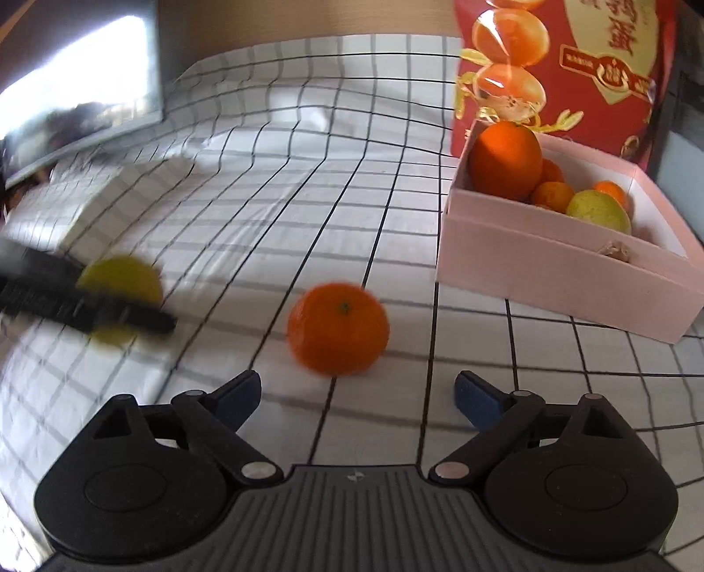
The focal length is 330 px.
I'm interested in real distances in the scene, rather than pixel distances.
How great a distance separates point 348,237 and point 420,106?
0.257 meters

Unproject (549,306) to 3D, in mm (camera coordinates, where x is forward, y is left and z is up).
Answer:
(184, -125, -6)

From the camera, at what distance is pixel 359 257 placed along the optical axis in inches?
9.21

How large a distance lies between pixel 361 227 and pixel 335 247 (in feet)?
0.108

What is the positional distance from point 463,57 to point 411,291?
299 millimetres

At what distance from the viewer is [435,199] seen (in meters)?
0.295

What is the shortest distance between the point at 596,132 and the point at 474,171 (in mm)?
165

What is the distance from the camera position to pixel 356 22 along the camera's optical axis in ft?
1.064

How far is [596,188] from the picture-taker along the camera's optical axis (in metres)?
0.253

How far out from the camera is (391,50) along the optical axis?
34.1cm

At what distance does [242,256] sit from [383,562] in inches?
9.36

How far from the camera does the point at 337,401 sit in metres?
0.154

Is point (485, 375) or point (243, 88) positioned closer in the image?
point (485, 375)

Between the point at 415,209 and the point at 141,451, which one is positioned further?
the point at 415,209

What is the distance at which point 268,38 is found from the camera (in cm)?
35.6

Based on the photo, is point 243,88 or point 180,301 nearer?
point 180,301

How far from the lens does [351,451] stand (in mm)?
135

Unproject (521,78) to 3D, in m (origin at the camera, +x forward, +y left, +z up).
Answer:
(0.250, -0.172, 0.226)

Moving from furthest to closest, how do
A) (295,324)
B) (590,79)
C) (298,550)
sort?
(590,79)
(295,324)
(298,550)

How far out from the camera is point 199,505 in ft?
0.141

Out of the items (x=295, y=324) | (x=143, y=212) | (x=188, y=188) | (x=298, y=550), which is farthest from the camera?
(x=188, y=188)

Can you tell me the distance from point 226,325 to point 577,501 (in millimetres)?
195

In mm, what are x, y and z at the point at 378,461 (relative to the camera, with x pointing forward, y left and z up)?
(131, -10, -72)
